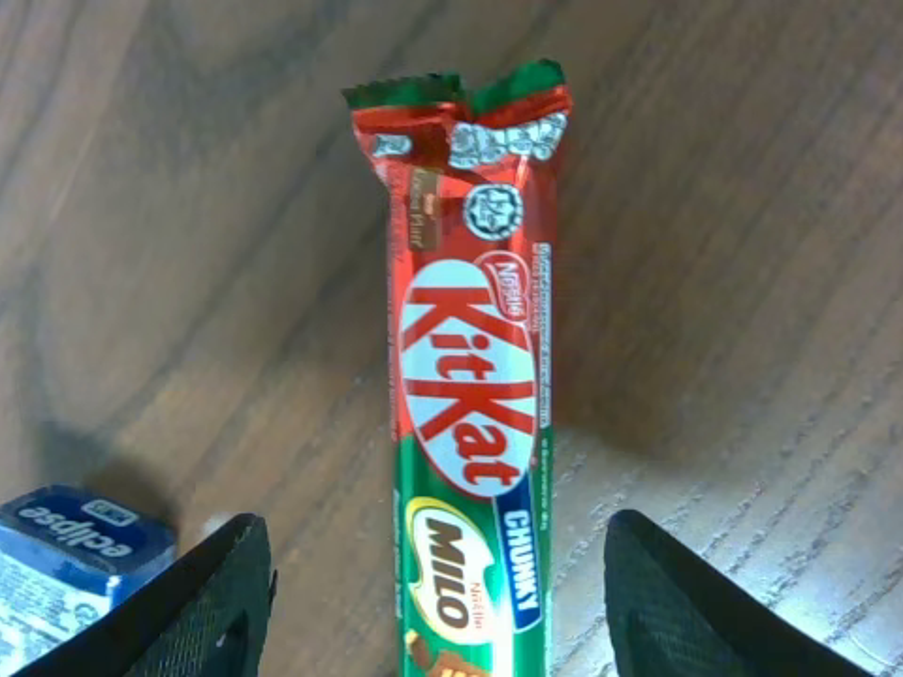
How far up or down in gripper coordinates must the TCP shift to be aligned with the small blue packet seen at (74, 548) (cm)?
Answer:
Down by 2.7 cm.
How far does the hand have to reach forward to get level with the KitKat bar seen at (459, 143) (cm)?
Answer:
3.4 cm.
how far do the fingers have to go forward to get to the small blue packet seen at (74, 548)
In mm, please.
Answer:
30 mm.
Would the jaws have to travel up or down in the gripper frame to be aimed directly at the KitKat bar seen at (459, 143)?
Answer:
Up.
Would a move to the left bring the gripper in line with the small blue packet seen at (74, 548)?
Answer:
Yes.
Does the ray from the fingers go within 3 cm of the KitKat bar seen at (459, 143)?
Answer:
No.
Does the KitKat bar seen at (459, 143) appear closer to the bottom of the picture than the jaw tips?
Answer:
No.
